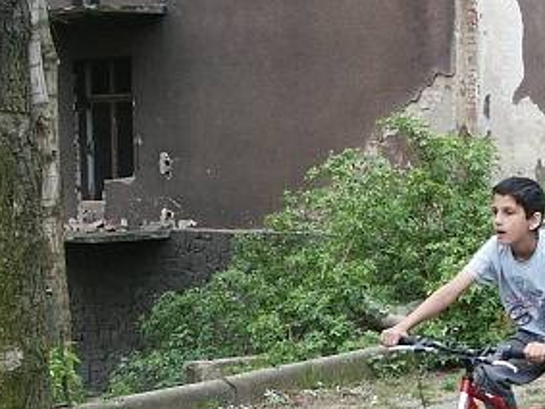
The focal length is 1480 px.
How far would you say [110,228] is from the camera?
21.3m

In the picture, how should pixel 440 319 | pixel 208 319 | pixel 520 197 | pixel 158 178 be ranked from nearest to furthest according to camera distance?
1. pixel 520 197
2. pixel 440 319
3. pixel 208 319
4. pixel 158 178

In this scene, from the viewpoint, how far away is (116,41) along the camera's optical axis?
2128 cm

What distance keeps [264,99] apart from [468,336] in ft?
21.3

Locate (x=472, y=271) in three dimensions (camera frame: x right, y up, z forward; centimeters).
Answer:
(83, -27, 609)

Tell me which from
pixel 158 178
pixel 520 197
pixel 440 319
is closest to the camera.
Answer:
pixel 520 197

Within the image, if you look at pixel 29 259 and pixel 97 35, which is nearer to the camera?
pixel 29 259

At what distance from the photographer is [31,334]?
6.26 m

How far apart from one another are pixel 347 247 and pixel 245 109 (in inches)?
185

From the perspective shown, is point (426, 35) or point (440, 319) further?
point (426, 35)

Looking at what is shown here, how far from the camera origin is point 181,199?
20338mm

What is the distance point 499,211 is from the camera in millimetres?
6077

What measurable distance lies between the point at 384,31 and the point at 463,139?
240 centimetres

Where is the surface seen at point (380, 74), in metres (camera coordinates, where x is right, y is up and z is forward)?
(1.29, 1.55, 17.73)

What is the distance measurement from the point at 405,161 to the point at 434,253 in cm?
290

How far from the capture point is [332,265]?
49.0ft

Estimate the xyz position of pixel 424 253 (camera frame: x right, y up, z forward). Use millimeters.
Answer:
(1532, -494, 14899)

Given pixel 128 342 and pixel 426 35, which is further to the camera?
pixel 128 342

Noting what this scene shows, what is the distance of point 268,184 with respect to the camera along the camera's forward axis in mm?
19112

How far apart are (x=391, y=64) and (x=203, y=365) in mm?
5516

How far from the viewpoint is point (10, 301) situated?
6.22 meters

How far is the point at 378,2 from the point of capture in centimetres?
1777

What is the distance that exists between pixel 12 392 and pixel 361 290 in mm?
8467
